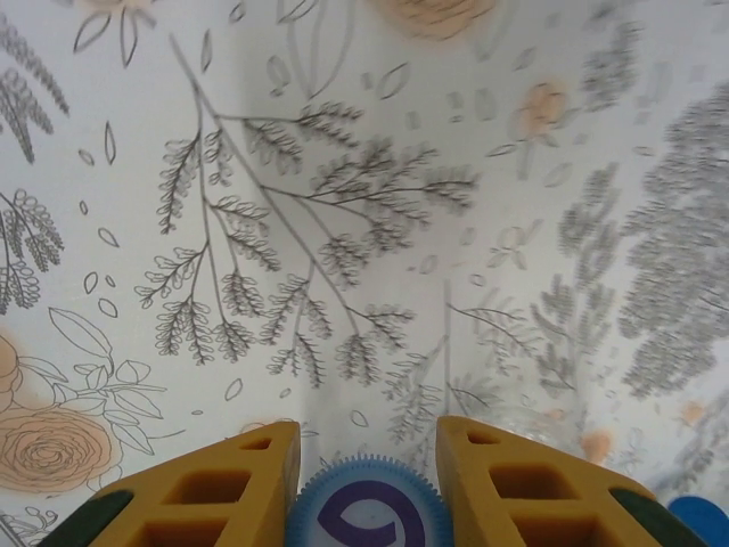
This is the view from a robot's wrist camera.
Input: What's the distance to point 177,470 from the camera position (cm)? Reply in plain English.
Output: 7.0 centimetres.
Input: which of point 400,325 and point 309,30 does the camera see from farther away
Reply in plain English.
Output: It's point 400,325.
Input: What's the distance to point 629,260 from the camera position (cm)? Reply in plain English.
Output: 16.9 centimetres, roughly.
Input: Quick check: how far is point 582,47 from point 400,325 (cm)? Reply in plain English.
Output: Around 9.8 centimetres, point to point.
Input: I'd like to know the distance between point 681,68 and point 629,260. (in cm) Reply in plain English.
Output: Estimated: 6.7 centimetres.
